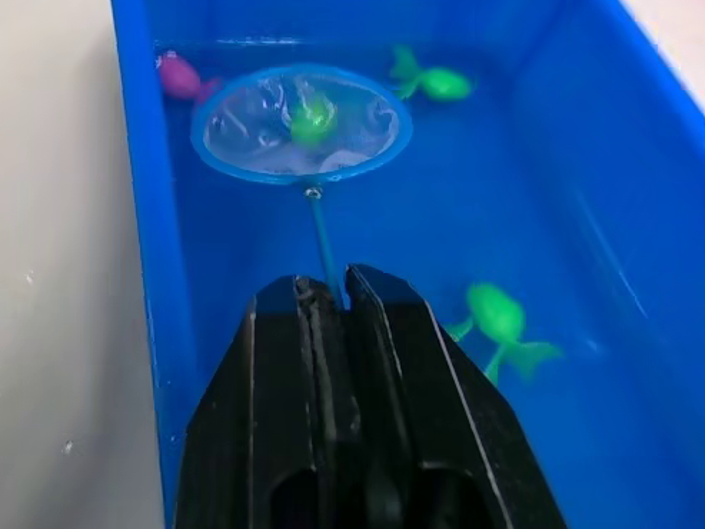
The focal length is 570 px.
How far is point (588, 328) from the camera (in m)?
0.226
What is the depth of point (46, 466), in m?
0.184
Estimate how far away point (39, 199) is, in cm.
23.1
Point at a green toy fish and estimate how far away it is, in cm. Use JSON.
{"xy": [442, 85], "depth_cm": 26.2}
